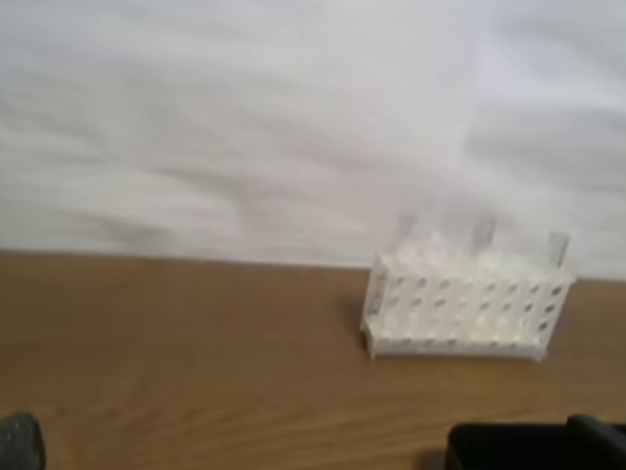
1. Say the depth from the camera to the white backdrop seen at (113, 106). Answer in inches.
roughly 21.5 inches
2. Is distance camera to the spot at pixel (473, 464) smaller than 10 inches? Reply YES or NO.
NO
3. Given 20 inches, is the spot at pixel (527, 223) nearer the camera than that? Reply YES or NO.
NO
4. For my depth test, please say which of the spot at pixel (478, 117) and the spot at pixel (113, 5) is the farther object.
the spot at pixel (478, 117)
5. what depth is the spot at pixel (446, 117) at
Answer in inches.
roughly 23.9 inches
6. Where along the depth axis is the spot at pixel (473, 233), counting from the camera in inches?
roughly 25.9 inches
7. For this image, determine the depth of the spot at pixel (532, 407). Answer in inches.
roughly 17.6 inches
